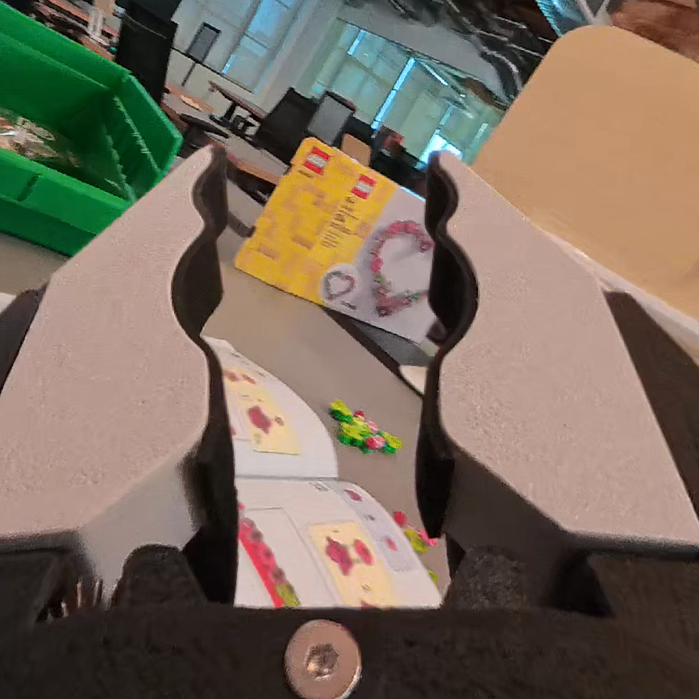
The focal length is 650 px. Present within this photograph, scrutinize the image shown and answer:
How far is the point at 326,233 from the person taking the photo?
0.60 meters

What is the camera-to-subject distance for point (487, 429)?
7.7cm

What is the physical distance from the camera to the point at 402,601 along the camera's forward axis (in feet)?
0.97

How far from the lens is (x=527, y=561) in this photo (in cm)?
7.2

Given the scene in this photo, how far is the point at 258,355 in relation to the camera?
45.0 cm

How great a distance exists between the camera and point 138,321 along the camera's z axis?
0.09 m

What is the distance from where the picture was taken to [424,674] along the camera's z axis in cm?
5.6

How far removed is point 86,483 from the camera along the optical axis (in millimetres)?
71

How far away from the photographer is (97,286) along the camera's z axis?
9.4 cm
